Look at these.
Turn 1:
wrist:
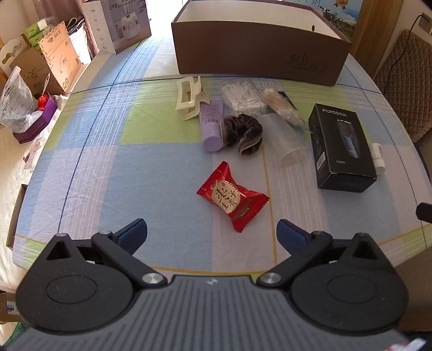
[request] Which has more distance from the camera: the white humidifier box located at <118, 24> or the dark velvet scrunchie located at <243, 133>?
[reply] white humidifier box
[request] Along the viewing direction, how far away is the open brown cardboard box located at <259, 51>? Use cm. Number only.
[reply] 31.5
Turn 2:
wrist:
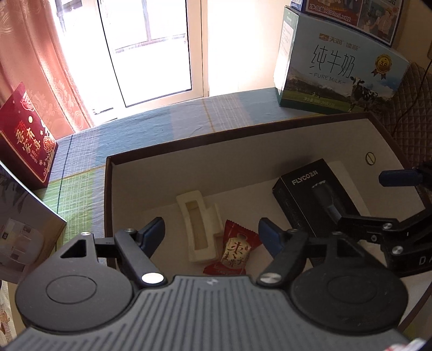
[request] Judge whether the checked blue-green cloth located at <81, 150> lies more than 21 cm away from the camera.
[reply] Yes
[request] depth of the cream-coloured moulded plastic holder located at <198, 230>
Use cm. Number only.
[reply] 22.1
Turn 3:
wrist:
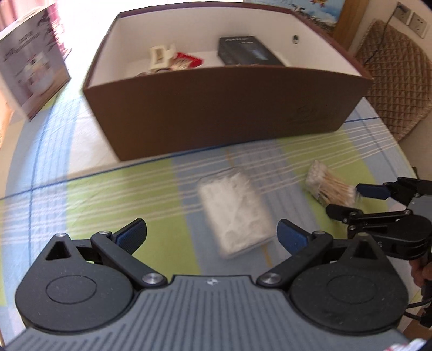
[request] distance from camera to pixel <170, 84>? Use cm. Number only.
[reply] 15.2
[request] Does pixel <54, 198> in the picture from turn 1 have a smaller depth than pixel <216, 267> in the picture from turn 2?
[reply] No
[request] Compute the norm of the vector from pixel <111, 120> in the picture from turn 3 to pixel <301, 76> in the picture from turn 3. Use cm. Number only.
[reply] 18.8
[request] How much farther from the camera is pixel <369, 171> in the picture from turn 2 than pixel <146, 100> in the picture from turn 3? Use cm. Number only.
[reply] 8.3
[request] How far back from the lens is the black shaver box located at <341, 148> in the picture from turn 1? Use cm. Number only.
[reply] 22.2
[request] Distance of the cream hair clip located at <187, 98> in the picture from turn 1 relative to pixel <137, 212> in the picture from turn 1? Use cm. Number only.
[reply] 19.1
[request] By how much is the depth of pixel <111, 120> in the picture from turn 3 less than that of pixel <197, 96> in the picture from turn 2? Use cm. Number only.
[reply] 143.8
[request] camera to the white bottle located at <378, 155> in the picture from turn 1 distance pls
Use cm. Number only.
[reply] 23.8
